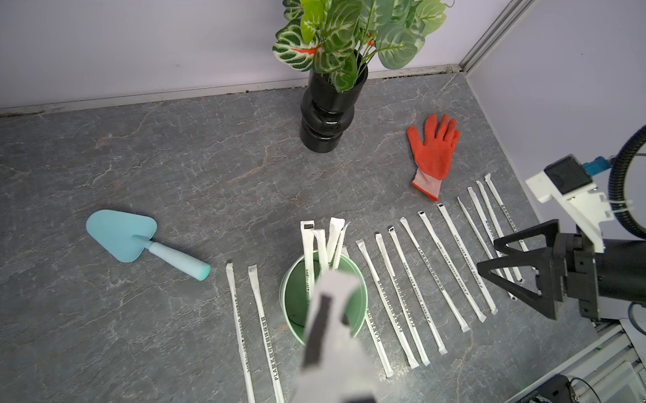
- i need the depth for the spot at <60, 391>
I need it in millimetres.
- 321 mm or so.
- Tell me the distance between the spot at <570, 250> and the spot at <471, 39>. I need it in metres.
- About 0.632 m apart.
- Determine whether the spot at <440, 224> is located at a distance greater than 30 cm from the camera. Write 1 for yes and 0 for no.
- 1
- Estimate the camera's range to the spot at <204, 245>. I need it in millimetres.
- 410 mm or so.
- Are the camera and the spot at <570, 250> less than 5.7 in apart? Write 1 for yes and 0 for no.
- 0
